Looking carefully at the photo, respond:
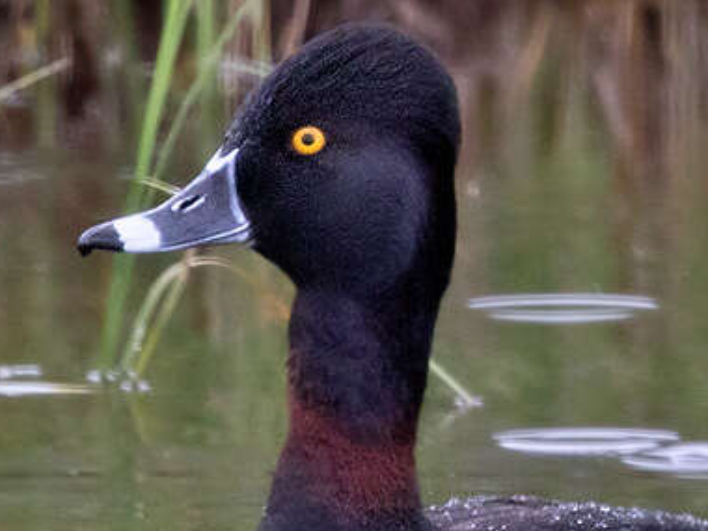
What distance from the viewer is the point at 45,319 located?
55.9ft

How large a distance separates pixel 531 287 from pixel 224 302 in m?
0.85

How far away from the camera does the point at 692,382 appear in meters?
15.4

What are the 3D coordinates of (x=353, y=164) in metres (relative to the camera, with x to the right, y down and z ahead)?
(0.00, -0.18, 11.28)

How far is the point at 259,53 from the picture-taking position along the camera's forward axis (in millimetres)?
16676

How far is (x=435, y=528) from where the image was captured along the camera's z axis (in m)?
11.2

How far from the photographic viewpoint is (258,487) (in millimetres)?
13682

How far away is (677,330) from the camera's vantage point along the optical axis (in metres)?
16.5

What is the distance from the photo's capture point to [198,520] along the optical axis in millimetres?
13220

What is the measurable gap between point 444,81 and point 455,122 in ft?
0.26

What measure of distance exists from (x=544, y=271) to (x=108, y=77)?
7127 mm

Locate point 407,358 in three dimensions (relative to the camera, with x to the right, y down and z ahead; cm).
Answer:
(9, 16, 1131)

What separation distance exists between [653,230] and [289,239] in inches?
307

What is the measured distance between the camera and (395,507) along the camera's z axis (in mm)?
11045

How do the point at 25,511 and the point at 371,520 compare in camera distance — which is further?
the point at 25,511

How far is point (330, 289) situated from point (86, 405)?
149 inches

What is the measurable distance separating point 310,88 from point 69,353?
195 inches

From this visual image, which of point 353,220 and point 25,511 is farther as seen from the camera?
point 25,511

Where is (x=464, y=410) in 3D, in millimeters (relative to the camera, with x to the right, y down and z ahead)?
(261, 342, 15087)

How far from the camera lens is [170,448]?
1431 centimetres
